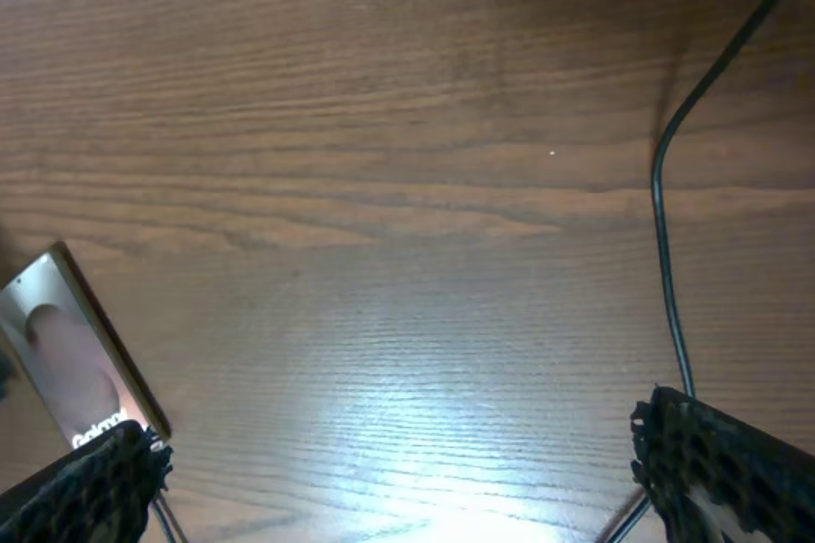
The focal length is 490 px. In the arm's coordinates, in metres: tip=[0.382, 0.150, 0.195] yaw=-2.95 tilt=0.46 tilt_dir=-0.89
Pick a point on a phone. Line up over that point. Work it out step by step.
Phone: at (59, 338)
Where the gripper would land: (457, 319)
Error right in the image: about -0.283 m
Error up in the image: about -0.024 m
Image right, in the arm's axes = (cos(yaw), sin(yaw)) = (cos(-2.95), sin(-2.95)) = (-0.982, -0.190)
Image up, in the arm's axes = (-sin(yaw), cos(yaw)) = (0.190, -0.982)
Move = error right * image right + error up * image up = -0.283 * (-0.982, -0.190) + (-0.024) * (0.190, -0.982) = (0.273, 0.077) m
Target = tip + move = (0.382, 0.150) + (0.273, 0.077) = (0.655, 0.227) m
Distance to move = sqrt(0.273^2 + 0.077^2) = 0.284 m
Lined up before moving (within 0.02 m)? 0.284 >= 0.02, so no
